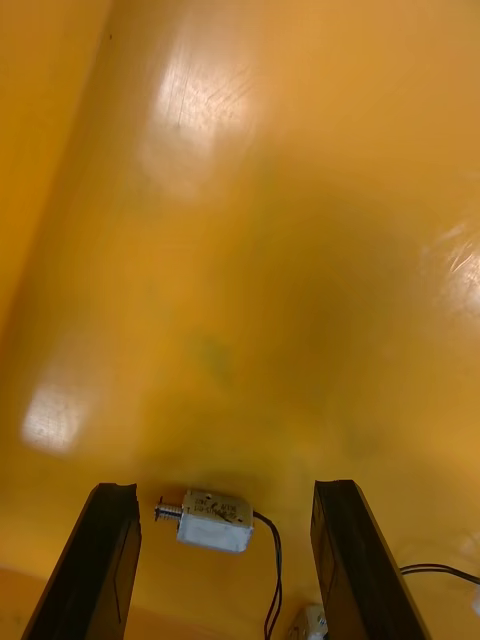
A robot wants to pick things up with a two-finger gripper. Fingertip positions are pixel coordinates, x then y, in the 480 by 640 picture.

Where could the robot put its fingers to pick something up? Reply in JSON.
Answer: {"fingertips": [[193, 553], [216, 467]]}

